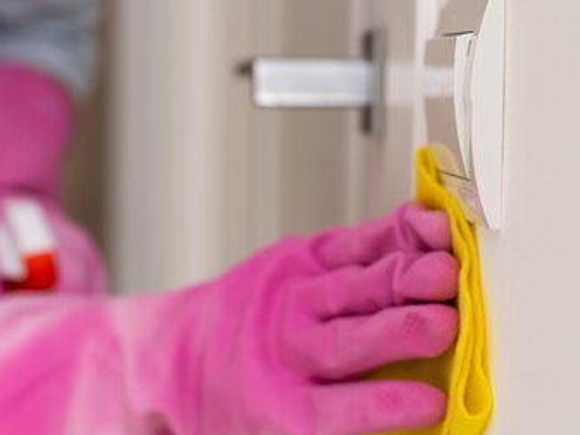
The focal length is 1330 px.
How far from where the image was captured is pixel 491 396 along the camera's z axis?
0.40m

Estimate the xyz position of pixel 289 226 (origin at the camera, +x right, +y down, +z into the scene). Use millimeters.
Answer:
(0, 5, 710)

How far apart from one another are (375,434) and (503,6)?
0.54 feet

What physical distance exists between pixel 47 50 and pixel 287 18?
14.8 inches

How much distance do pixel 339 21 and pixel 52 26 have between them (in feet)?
1.47

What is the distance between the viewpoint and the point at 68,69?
106cm

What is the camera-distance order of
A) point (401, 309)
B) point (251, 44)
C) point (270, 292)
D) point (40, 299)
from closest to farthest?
point (401, 309)
point (270, 292)
point (40, 299)
point (251, 44)

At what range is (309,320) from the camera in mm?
482

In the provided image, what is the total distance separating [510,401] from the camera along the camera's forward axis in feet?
1.23

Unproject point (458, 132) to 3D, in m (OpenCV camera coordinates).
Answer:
(0.05, -0.02, 0.39)

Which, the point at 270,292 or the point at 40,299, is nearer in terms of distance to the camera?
the point at 270,292

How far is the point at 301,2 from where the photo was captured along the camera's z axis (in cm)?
71

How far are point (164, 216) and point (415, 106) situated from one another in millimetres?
419

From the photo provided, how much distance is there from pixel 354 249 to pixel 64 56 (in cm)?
64

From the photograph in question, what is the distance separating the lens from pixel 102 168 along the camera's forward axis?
1.41 m

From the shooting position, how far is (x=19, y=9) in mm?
1026

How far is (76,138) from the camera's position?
1.40 m

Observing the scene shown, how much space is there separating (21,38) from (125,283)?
209 mm

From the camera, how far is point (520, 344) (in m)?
0.36

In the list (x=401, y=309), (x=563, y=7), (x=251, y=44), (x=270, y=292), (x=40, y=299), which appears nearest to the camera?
(x=563, y=7)

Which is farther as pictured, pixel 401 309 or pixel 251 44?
pixel 251 44

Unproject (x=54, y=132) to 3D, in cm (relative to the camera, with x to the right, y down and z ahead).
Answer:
(-18, -7, 102)

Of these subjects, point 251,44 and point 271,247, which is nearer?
point 271,247
